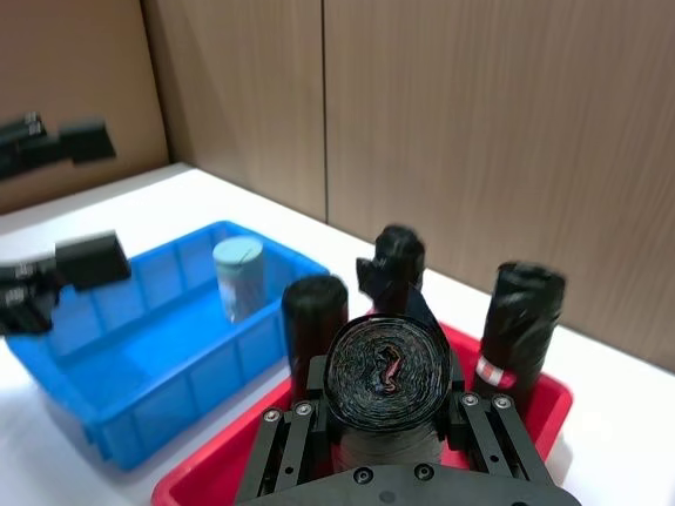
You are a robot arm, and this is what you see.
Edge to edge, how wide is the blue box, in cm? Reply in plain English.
The span of the blue box from edge to edge is 23.1 cm.
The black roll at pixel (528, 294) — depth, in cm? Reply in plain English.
The camera is separated from the black roll at pixel (528, 294) by 29.2 cm.
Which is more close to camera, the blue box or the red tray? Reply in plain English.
Comparing the blue box and the red tray, the smaller distance from the camera belongs to the red tray.
